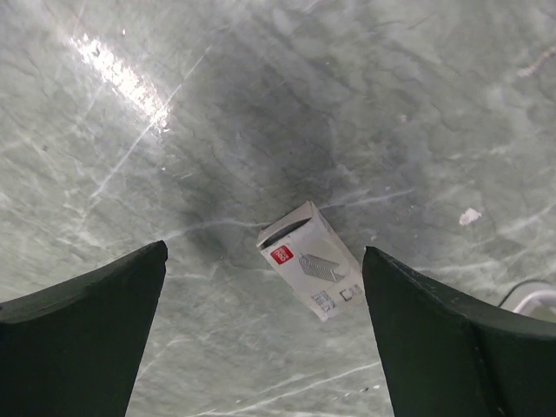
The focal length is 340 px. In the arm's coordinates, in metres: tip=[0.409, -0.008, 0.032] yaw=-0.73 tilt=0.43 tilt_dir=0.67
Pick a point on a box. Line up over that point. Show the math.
Box: pixel (300, 245)
Going straight down, the gripper lands at: (262, 241)
Gap right in the picture ≈ 0.018 m
Gap up in the picture ≈ 0.000 m
Picture right, in the arm's axes = (cos(yaw), sin(yaw)) = (cos(-0.73), sin(-0.73)) = (0.745, -0.667)
Picture up, in the arm's axes = (-sin(yaw), cos(yaw)) = (0.667, 0.745)
Move = gap right · picture right + gap up · picture up = 0.018 · (0.745, -0.667) + 0.000 · (0.667, 0.745) = (0.013, -0.012) m
Goal = tip + move = (0.409, -0.008) + (0.013, -0.012) = (0.422, -0.020) m
Length of the move = √(0.013² + (-0.012)²) = 0.018 m
Lined up before the move (within 0.02 m)? 0.018 < 0.02, so yes
